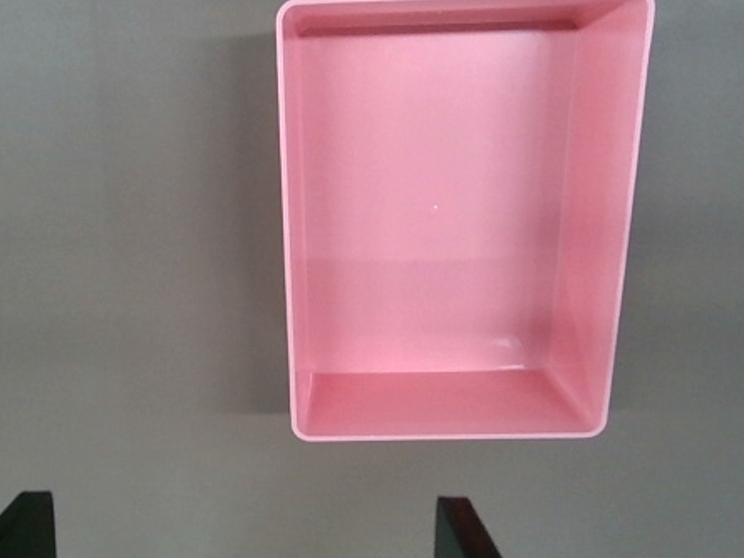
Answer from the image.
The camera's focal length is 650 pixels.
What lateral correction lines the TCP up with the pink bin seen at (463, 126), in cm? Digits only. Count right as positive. 15.2
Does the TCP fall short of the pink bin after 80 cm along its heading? no
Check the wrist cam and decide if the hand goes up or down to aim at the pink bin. up
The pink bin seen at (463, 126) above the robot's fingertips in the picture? yes
